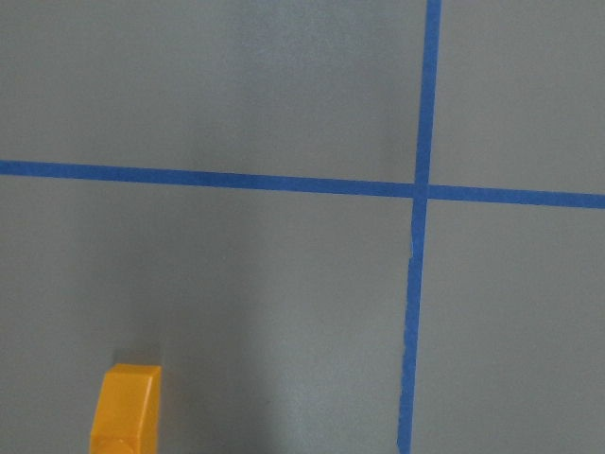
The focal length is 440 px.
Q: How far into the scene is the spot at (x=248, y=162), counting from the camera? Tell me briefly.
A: It's roughly 29.8 cm from the lens.
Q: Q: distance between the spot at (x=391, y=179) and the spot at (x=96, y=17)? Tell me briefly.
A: They're about 22.7 cm apart.
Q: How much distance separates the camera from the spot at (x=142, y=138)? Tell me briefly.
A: Its depth is about 29.6 cm.
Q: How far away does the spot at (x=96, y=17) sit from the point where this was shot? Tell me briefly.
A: Estimated at 29.2 cm.
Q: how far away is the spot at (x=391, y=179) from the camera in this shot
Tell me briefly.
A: Approximately 30.1 cm.
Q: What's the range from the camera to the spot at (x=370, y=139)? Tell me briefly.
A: It's roughly 29.9 cm from the lens.
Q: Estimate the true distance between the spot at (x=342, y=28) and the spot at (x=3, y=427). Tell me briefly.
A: Somewhere around 36.0 cm.
